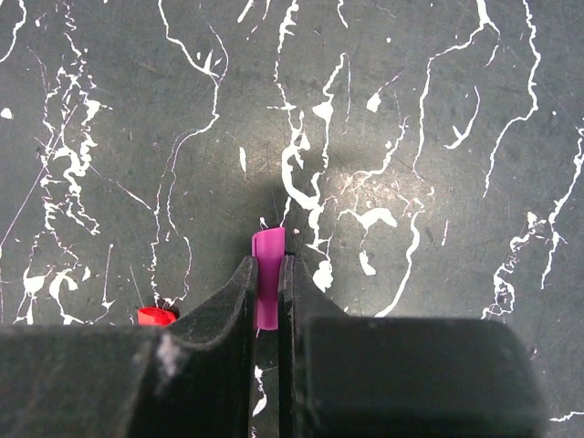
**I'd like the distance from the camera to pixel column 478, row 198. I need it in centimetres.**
Looks like 15.2 cm.

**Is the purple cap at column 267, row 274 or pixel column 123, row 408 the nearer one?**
It looks like pixel column 123, row 408 is nearer.

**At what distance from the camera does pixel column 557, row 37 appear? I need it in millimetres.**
I'd estimate 146 mm.

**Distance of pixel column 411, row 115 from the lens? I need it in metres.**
I'd estimate 0.149 m.

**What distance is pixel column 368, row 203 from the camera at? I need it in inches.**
Close to 6.0 in.

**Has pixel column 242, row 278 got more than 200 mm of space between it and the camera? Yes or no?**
no

